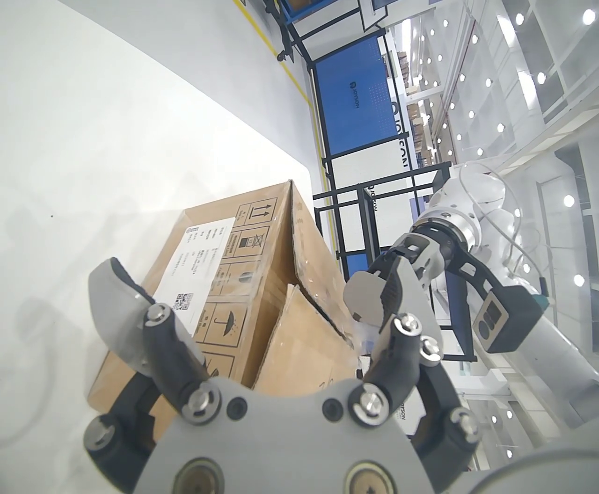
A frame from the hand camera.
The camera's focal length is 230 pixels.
Pixel x=324, y=111 appears at a camera distance of 3.1 meters.
The distance between the lens and pixel x=248, y=7 is 1.8 meters.
The image puts pixel x=368, y=177 at a depth of 2.9 meters.
In the depth comparison of pixel x=475, y=127 and pixel x=497, y=326, the closer one is pixel x=497, y=326.
